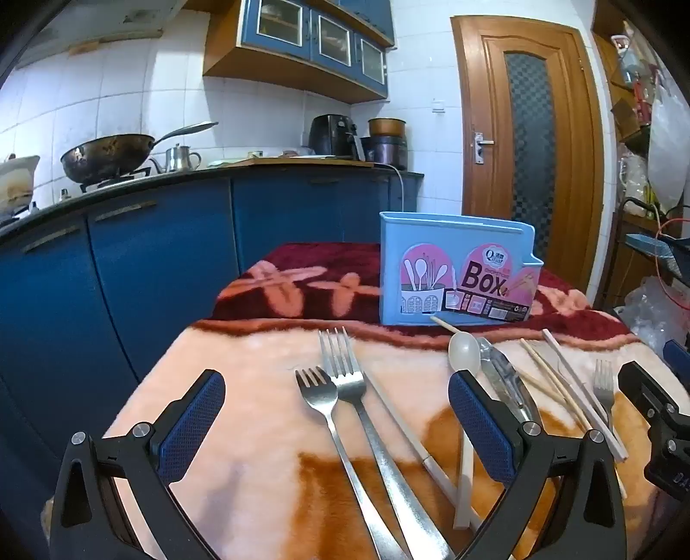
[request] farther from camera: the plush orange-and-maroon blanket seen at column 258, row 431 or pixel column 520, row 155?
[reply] Pixel column 520, row 155
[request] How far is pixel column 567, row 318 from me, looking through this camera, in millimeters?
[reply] Roughly 243 millimeters
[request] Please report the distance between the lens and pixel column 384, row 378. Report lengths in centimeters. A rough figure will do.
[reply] Roughly 19 centimeters
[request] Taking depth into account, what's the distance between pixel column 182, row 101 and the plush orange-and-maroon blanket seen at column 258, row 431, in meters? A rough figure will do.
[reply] Roughly 1.24 meters
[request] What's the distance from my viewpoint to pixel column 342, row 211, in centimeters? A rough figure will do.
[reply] Roughly 100 centimeters
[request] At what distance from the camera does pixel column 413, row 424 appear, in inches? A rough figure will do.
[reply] Roughly 6 inches
